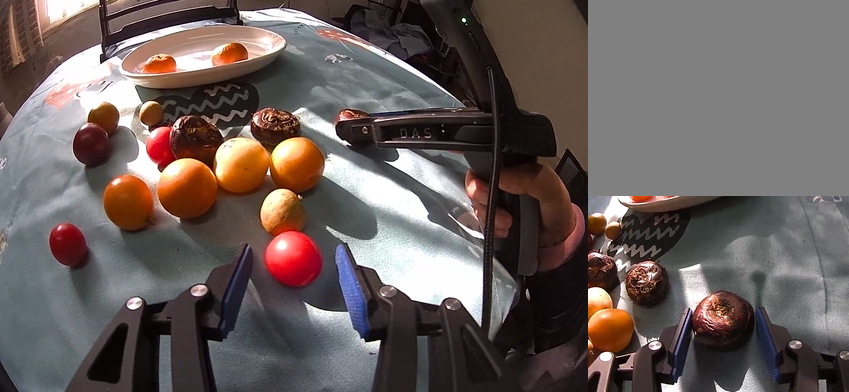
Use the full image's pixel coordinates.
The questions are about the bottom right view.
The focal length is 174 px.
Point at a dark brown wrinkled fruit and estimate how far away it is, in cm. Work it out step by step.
Position in the image: (724, 318)
Endpoints: (699, 341), (741, 297)
Apparent size = √((741 - 699)² + (341 - 297)²) = 61 px
True size ≈ 4.1 cm
Depth = focal length · true size / apparent size = 174 · 4.1 / 61 = 11.7 cm
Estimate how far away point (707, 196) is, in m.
0.188
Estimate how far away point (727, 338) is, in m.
0.103
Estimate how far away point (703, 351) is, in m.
0.114
